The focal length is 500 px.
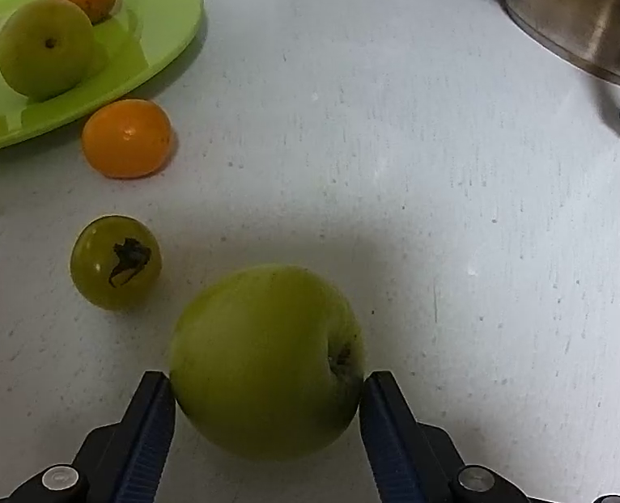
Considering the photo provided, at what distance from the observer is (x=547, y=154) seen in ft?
0.756

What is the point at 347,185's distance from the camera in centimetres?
20.0

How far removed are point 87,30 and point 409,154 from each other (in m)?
0.156

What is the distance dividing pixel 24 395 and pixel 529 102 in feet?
0.923

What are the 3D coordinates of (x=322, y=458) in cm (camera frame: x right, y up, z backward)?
(0.4, -5.9, -13.4)

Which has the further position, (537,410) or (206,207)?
(206,207)

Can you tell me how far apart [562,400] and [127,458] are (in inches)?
5.52

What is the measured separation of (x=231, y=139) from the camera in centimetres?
21.0

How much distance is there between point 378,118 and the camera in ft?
0.752

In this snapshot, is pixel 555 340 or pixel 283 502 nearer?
pixel 283 502

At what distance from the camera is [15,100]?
20.7 cm

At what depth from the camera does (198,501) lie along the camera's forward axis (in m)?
0.122

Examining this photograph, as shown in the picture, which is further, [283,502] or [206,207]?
[206,207]

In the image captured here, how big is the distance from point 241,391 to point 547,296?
0.131m

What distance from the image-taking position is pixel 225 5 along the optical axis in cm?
29.0

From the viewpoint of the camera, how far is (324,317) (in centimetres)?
10.9

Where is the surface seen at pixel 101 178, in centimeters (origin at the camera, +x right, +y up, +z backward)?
(-8.4, 3.0, -18.9)

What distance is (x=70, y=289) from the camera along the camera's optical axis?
0.157 metres

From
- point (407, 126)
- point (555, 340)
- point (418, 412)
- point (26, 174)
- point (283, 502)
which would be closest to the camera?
point (283, 502)

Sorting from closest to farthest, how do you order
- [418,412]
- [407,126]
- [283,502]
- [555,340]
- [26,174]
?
[283,502] < [418,412] < [555,340] < [26,174] < [407,126]

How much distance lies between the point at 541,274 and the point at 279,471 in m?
0.125

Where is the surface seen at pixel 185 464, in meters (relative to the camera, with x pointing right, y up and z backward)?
(-0.034, -0.060, -0.128)

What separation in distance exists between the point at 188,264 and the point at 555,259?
14.5cm
